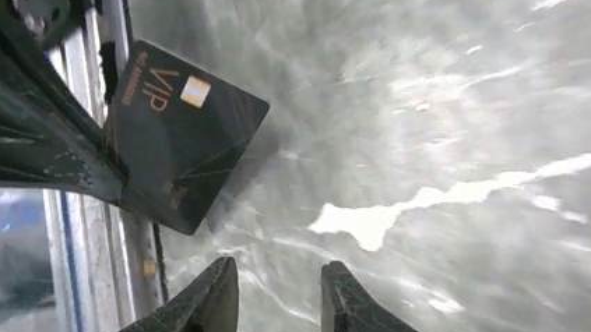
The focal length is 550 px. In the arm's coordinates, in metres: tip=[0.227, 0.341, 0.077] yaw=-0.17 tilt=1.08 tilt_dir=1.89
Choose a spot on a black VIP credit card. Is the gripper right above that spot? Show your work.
Black VIP credit card: at (182, 126)
Where the gripper would land: (402, 252)
Gap right in the image ≈ -0.076 m
Gap up in the image ≈ 0.048 m
Image right, in the arm's axes = (cos(yaw), sin(yaw)) = (cos(-0.17), sin(-0.17)) = (0.986, -0.169)
Image up, in the arm's axes = (-sin(yaw), cos(yaw)) = (0.169, 0.986)
Move = gap right · image right + gap up · image up = -0.076 · (0.986, -0.169) + 0.048 · (0.169, 0.986) = (-0.067, 0.060) m
New position = tip + move = (0.227, 0.341) + (-0.067, 0.060) = (0.160, 0.401) m
Length of the move = √((-0.067)² + 0.060²) = 0.090 m
Lined up (within 0.02 m)? 0.090 ≥ 0.02, so no
